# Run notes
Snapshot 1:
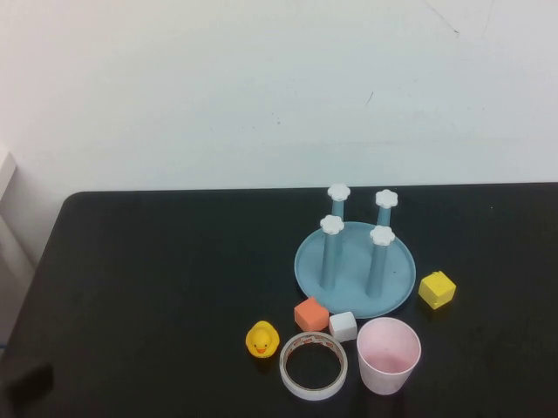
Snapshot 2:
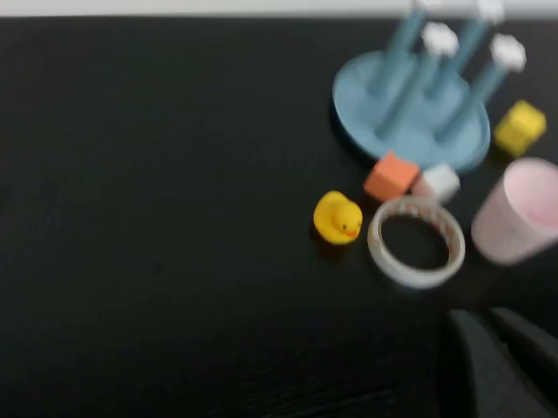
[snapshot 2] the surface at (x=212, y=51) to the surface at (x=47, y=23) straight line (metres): 0.186
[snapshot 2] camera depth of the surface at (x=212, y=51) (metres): 0.631
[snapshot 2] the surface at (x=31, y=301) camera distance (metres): 0.420
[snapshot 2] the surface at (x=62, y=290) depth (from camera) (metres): 0.429
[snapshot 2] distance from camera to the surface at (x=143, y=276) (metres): 0.449
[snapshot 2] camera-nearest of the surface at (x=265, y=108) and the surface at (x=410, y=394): surface at (x=410, y=394)
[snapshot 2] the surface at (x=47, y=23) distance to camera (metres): 0.602
